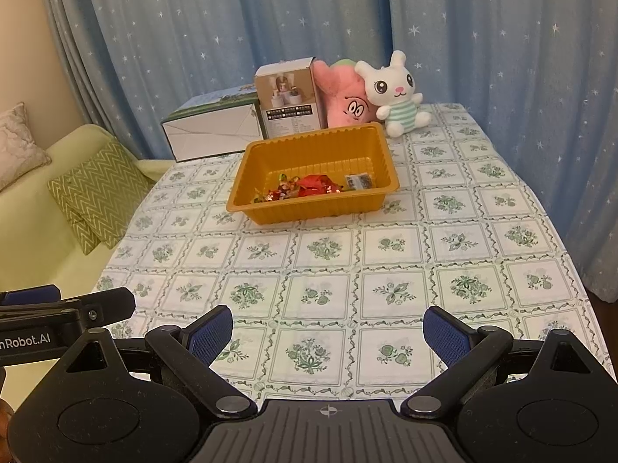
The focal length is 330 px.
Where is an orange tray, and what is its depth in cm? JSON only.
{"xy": [340, 151], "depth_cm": 63.9}
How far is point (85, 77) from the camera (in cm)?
114.3
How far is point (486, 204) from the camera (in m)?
0.50
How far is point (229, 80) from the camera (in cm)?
103.1
